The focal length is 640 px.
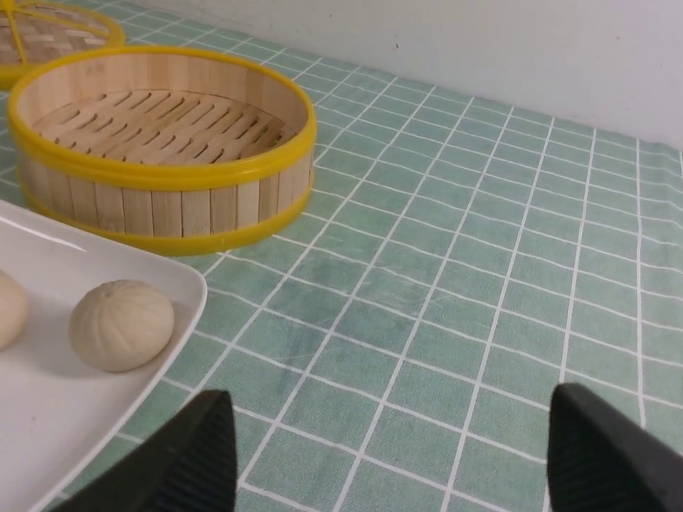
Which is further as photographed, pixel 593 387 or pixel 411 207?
pixel 411 207

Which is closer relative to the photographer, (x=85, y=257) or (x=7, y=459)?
(x=7, y=459)

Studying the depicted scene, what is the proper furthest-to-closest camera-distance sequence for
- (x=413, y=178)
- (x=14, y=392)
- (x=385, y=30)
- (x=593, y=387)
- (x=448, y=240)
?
(x=385, y=30)
(x=413, y=178)
(x=448, y=240)
(x=593, y=387)
(x=14, y=392)

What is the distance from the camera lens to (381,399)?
0.366m

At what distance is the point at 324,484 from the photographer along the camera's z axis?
317 millimetres

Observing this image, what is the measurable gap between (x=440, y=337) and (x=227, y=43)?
556 mm

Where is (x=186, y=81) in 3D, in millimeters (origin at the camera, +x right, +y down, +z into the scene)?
(-138, -157, 589)

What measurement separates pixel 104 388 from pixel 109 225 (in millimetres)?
133

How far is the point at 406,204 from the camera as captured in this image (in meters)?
0.547

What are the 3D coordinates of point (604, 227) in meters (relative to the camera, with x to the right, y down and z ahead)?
(0.228, -0.024, 0.555)

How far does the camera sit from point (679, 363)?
42.1cm

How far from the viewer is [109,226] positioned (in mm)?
437

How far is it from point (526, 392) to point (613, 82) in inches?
18.44

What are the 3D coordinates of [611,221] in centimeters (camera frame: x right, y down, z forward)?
(23.9, -3.1, 56.6)

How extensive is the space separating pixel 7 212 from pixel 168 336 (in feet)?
0.541

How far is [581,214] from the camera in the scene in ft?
1.869

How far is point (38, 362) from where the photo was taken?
0.355m

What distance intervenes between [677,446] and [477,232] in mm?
222

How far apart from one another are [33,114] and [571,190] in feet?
1.513

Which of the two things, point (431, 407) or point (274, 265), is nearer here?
point (431, 407)

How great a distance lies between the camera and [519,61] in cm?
73.8

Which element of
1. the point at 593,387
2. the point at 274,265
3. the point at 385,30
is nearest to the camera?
the point at 593,387

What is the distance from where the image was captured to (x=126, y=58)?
0.563m
